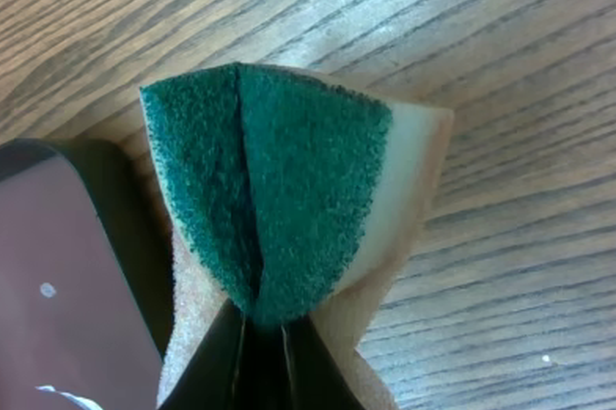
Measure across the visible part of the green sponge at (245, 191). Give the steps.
Actual size: about 3.7 cm
Edge pixels: (220, 283), (279, 70)
Size in the image = sqrt((279 - 220)^2 + (283 - 70)^2) = 221 px
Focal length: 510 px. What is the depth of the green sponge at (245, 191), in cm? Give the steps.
Distance = focal length * actual size / size in the image = 510 * 3.7 / 221 = 8.5 cm
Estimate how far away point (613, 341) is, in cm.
18.0
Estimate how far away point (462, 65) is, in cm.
17.9
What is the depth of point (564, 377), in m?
0.186
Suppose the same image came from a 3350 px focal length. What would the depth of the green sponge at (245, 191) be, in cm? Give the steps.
Distance = focal length * actual size / size in the image = 3350 * 3.7 / 221 = 56.1 cm
